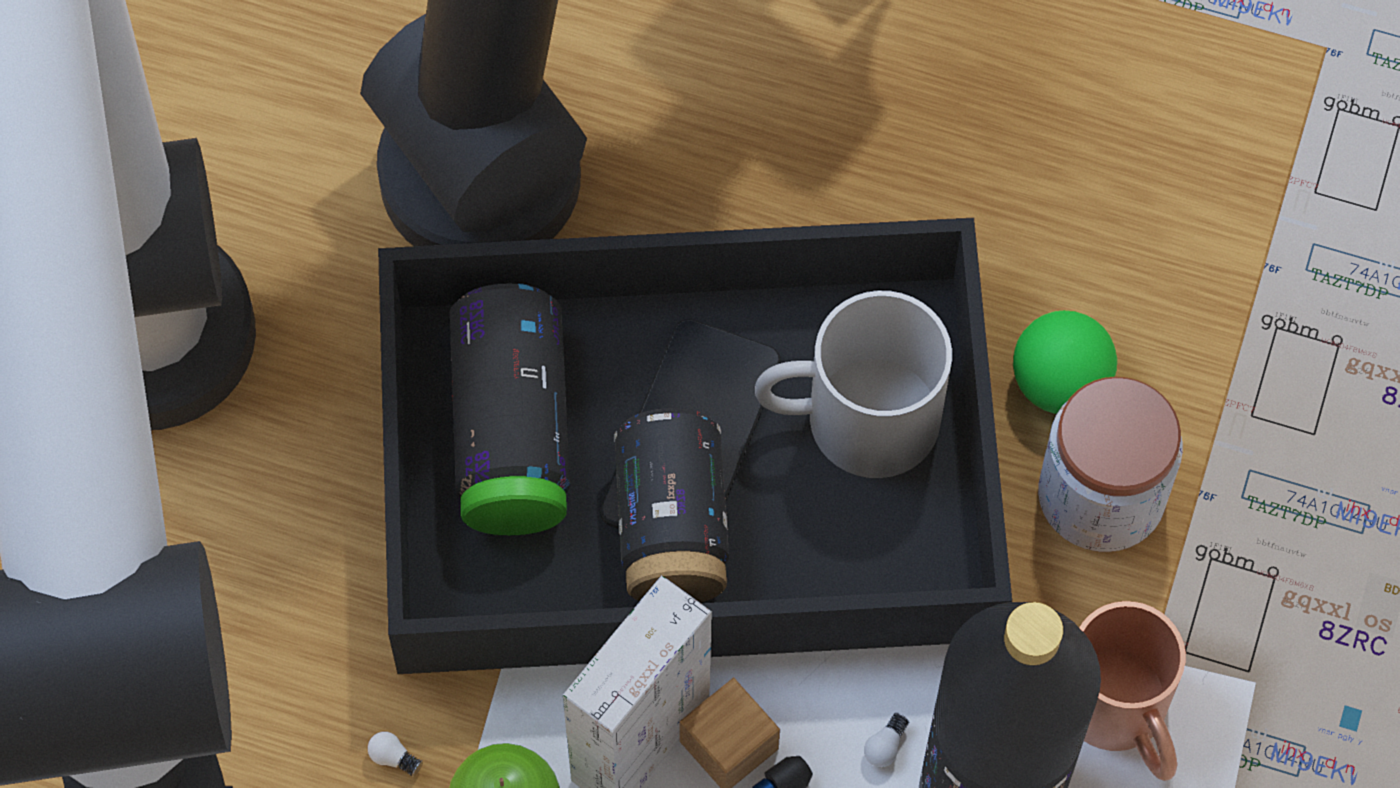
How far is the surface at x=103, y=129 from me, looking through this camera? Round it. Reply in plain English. Roughly 1.7 metres.
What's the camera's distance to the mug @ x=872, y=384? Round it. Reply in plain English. Approximately 2.3 metres.
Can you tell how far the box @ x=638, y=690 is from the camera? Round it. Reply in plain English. 2.0 metres, roughly.
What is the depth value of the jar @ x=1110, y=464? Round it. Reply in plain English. 2.2 metres, roughly.
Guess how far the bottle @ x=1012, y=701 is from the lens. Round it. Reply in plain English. It's about 1.9 metres away.
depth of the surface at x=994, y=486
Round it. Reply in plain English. Estimated at 2.2 metres.
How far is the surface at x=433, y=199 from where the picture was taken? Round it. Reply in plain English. It's about 2.3 metres away.
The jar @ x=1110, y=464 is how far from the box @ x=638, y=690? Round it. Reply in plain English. approx 0.3 metres
